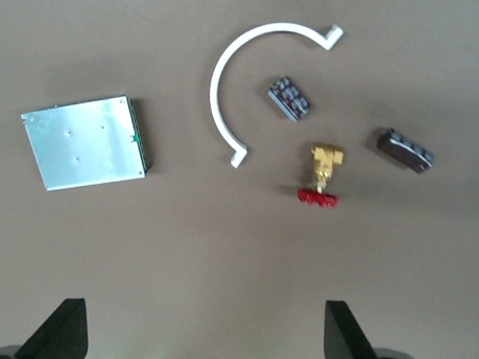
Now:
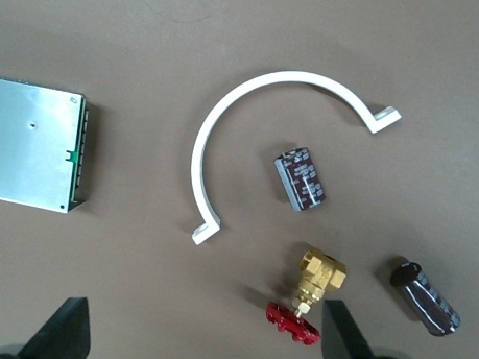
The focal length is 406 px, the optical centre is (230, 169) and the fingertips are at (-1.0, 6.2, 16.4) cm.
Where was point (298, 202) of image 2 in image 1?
[293, 115]
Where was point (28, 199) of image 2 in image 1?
[117, 176]
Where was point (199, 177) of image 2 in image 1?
[221, 122]
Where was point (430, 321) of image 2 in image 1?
[411, 164]
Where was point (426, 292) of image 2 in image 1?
[401, 145]
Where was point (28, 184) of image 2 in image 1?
[114, 166]
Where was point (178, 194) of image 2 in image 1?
[212, 139]
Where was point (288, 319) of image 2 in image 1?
[313, 195]
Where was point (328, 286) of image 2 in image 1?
[333, 164]
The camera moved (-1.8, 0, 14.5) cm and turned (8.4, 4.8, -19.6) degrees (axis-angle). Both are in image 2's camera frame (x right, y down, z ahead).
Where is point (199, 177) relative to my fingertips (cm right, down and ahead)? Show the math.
Match in image 1: (221, 122)
Lens distortion: small
Corrected for the turn = (221, 122) rotated by (-8.4, -4.8, 19.6) degrees = (194, 174)
Disparity in x = 194 - 199 = -5 px, too small to triangulate
Depth by eye ~ 33.6 cm
Right of the camera = (x - centre x) * depth / focal length = (199 - 230) * 33.6 / 406 = -2.6 cm
Down from the camera = (y - centre y) * depth / focal length = (177 - 169) * 33.6 / 406 = 0.7 cm
From the fingertips = (right, down, depth) - fingertips = (-2.6, 0.7, 33.6) - (-1.0, 6.2, 16.4) = (-1.6, -5.5, 17.2) cm
If I closed now, would that point be between the fingertips? no
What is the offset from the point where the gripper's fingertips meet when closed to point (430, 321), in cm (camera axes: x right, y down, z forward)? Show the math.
Match in image 1: (411, 164)
Lens distortion: small
Corrected for the turn = (411, 164) rotated by (-8.4, -4.8, 19.6) degrees = (357, 277)
Disparity in x = 357 - 430 = -73 px
Pixels from centre = 357 - 230 = 127 px
Depth = (focal length * move right - pixels from centre * move ahead) / disparity = (406 * (-1.8) - 127 * 14.5) / (-73) = (-730.8 - 1841.5) / (-73) = -2572.3 / (-73) = 35.2 cm
Right of the camera ~ 17.5 cm
Down from the camera ~ 13.4 cm
From the fingertips = (right, down, depth) - fingertips = (17.5, 13.4, 35.2) - (-1.0, 6.2, 16.4) = (18.5, 7.2, 18.8) cm
If I closed now, would that point be between the fingertips? no
